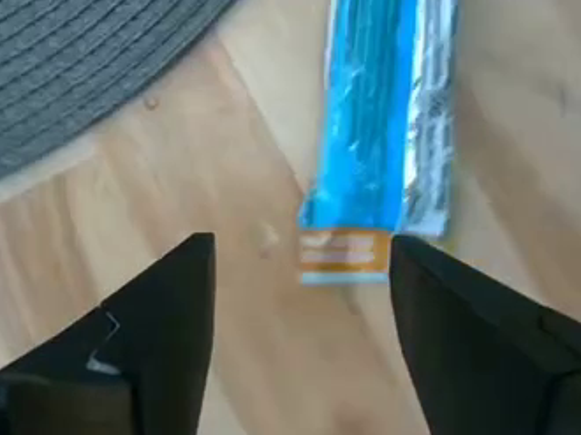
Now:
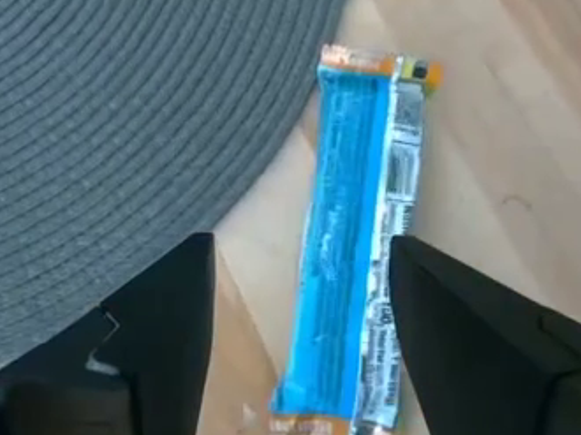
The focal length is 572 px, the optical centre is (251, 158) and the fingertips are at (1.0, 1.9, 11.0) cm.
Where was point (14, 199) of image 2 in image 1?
out of view
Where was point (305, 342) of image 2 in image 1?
[338, 146]
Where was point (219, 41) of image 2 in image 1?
out of view
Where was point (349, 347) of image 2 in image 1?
[392, 149]
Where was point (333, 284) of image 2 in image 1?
[370, 77]
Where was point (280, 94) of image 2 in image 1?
out of view
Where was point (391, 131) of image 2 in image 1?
out of view
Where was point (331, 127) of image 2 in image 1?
out of view
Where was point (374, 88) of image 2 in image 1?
out of view
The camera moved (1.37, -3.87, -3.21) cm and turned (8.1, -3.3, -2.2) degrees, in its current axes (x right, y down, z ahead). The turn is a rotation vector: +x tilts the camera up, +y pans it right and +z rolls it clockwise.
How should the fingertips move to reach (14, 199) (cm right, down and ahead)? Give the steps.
Match in image 1: out of view, so can't triangulate
Depth by eye: about 19.5 cm
Right of the camera = (x - centre x) * depth / focal length = (14 - 251) * 19.5 / 572 = -8.1 cm
Down from the camera = (y - centre y) * depth / focal length = (199 - 158) * 19.5 / 572 = 1.4 cm
From the fingertips = (right, down, depth) - fingertips = (-8.1, 1.4, 19.5) - (1.0, 1.9, 11.0) = (-9.1, -0.5, 8.5) cm
Between the fingers? no
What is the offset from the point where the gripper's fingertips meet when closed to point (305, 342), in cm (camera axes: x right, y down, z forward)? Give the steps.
Match in image 1: (338, 146)
Lens distortion: small
Without the rotation = (338, 146) rotated by (-8.1, 3.3, 2.2) degrees = (372, 232)
Shift in y = 232 - 342 = -110 px
Pixels from centre = 232 - 158 = 74 px
Depth = (focal length * move down - pixels from centre * move ahead) / shift = (572 * (-3.87) - 74 * (-3.21)) / (-110) = (-2213.64 - (-237.54)) / (-110) = -1976.1 / (-110) = 18.0 cm
Right of the camera = (x - centre x) * depth / focal length = (305 - 251) * 18.0 / 572 = 1.7 cm
Down from the camera = (y - centre y) * depth / focal length = (342 - 158) * 18.0 / 572 = 5.8 cm
From the fingertips = (right, down, depth) - fingertips = (1.7, 5.8, 18.0) - (1.0, 1.9, 11.0) = (0.7, 3.9, 7.0) cm
Between the fingers? no
